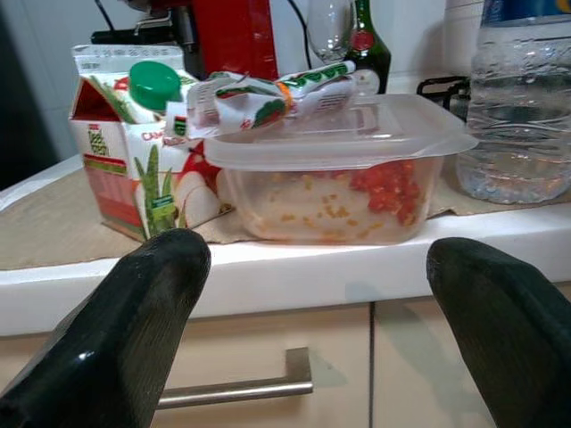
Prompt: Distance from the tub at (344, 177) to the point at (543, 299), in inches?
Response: Roughly 4.5 in.

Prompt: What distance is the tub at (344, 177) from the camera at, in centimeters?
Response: I'd say 17.1 cm.

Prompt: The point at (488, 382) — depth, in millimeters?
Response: About 75 mm from the camera.

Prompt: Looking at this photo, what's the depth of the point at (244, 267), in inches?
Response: 7.7 in, roughly.

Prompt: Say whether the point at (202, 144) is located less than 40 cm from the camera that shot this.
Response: yes

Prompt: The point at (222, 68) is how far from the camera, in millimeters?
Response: About 507 mm from the camera.

